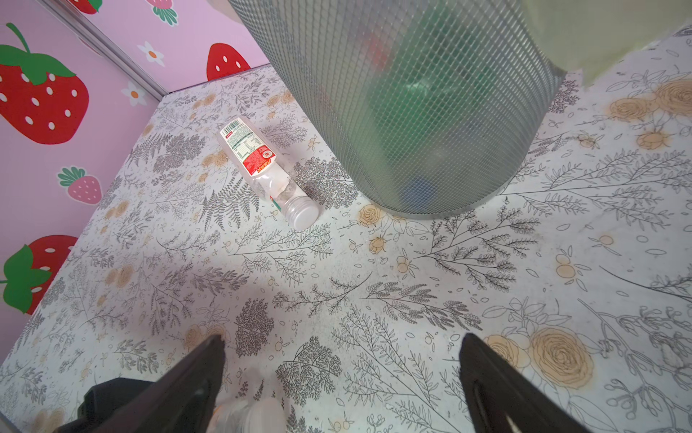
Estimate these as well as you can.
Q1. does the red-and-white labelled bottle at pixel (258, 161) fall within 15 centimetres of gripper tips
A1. No.

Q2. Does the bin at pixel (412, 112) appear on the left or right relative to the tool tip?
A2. Right.

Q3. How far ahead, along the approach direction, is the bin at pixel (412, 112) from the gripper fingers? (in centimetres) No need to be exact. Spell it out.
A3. Ten centimetres.

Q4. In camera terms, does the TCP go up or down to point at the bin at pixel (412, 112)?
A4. Up.

